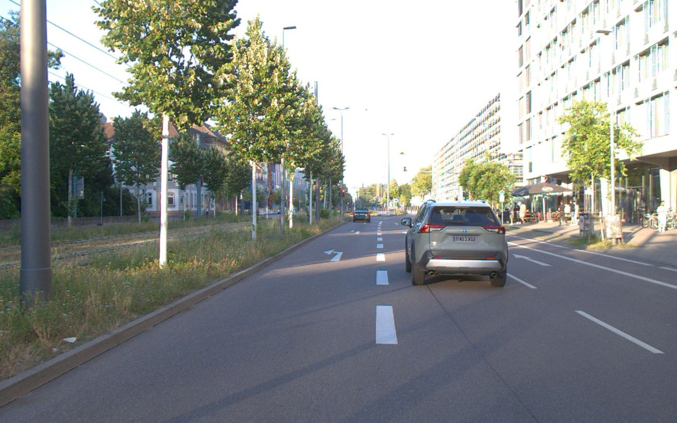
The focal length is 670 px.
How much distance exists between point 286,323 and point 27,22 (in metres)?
4.75

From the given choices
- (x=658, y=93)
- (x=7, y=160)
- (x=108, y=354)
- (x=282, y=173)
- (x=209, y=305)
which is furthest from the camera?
(x=7, y=160)

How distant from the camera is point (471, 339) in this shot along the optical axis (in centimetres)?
798

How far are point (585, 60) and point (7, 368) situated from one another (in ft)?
174

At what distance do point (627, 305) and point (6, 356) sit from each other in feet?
29.5

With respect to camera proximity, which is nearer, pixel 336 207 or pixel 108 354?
pixel 108 354

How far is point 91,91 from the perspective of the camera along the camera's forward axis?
33925mm

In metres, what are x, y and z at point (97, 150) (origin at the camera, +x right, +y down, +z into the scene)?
(-12.13, -2.92, 33.92)

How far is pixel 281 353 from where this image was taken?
710 cm

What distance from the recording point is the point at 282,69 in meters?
22.9

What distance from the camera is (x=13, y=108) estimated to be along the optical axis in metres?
56.0

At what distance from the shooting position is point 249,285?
12.9m

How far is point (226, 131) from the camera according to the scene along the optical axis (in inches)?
903

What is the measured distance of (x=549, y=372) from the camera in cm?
627

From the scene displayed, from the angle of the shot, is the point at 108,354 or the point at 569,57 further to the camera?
the point at 569,57

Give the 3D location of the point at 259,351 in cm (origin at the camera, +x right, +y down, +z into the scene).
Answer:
(-83, 139, 704)

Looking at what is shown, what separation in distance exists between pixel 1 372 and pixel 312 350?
299 cm

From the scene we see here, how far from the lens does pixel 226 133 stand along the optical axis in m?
22.9

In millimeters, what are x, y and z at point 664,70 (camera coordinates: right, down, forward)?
(18568, -7656, 38114)

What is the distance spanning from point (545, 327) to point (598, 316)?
141 centimetres

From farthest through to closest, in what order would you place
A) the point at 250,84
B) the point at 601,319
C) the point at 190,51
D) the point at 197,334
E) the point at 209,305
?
the point at 250,84 > the point at 190,51 > the point at 209,305 > the point at 601,319 > the point at 197,334

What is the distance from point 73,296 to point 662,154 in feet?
132
